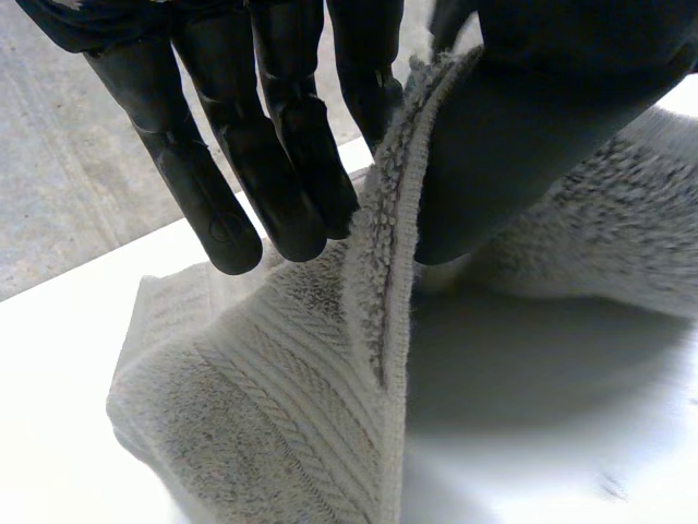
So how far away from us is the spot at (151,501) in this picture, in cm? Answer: 18.1 cm or so.
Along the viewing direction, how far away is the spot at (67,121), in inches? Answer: About 22.6 in.
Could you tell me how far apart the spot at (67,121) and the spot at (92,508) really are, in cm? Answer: The distance is about 56.1 cm.
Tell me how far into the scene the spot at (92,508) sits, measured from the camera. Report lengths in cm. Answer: Approximately 18.7 cm.
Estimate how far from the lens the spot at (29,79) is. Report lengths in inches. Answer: The spot at (29,79) sits about 21.3 in away.
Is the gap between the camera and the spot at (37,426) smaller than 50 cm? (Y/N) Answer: Y
